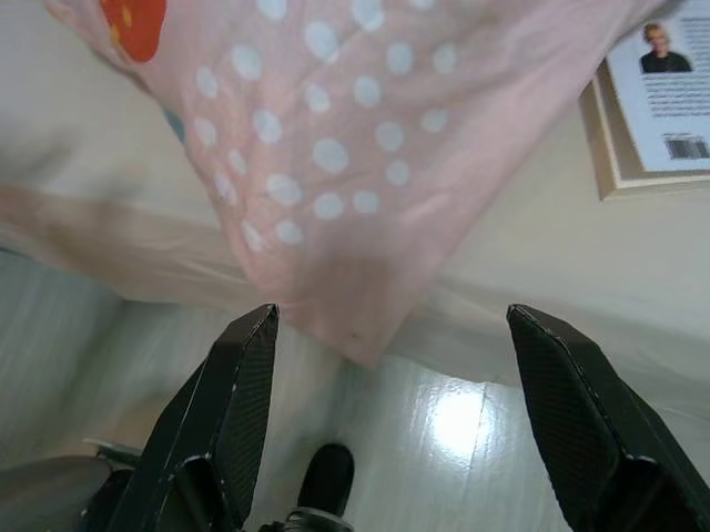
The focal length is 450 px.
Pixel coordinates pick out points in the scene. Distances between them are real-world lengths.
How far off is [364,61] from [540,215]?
0.159 m

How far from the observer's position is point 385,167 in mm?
214

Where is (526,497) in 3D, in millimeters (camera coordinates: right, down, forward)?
(252, 346, 649)

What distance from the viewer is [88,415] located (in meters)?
0.849

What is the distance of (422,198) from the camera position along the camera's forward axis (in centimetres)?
23.1

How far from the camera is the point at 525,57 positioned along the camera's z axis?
0.674ft

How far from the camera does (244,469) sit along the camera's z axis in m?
0.080

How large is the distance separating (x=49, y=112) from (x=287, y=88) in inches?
11.24

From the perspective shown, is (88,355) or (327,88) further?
(88,355)

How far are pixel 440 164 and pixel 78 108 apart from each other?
305 millimetres

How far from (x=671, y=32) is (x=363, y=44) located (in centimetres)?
21.6

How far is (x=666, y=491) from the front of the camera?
0.064 m

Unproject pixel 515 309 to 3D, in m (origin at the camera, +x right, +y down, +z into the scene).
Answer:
(0.040, 0.012, 0.111)

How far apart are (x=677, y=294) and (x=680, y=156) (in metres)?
0.080

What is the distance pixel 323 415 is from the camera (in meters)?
0.699

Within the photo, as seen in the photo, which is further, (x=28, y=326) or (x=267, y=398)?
(x=28, y=326)

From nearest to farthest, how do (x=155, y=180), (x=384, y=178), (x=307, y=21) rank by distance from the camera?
(x=307, y=21) → (x=384, y=178) → (x=155, y=180)

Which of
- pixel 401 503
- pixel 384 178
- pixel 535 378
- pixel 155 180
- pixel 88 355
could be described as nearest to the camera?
pixel 535 378

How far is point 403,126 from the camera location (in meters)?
0.204

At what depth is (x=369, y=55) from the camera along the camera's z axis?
17.8cm

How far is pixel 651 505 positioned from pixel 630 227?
0.243 metres

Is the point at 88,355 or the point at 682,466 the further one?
the point at 88,355

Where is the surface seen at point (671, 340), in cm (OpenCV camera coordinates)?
(19.2, 4.8, 26.7)
